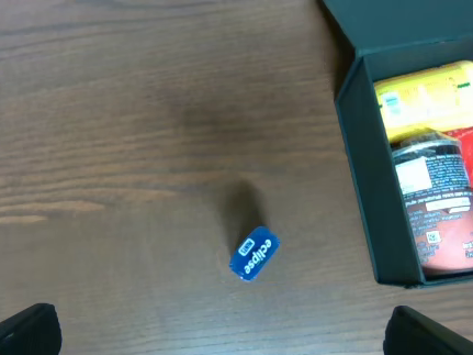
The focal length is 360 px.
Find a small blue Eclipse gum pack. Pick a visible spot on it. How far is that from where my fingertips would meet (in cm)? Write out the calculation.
Where the fingertips would meet: at (215, 324), depth ~ 9.5 cm
Small blue Eclipse gum pack: at (256, 251), depth ~ 25.7 cm
Forward = object depth - fingertip depth = 25.7 - 9.5 = 16.2 cm
Right of the fingertips ~ 2.8 cm
Down from the fingertips ~ 0.4 cm
Distance = sqrt(forward**2 + right**2 + down**2) = sqrt(16.2**2 + 2.8**2 + 0.4**2) = 16.4 cm
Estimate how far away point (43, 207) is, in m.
0.36
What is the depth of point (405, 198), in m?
0.28
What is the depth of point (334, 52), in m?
0.37
